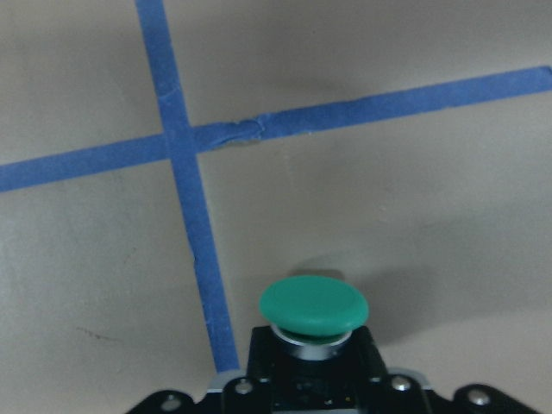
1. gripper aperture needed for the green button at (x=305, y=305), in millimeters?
41 mm
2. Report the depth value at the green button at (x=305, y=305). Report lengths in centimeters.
14.9 cm
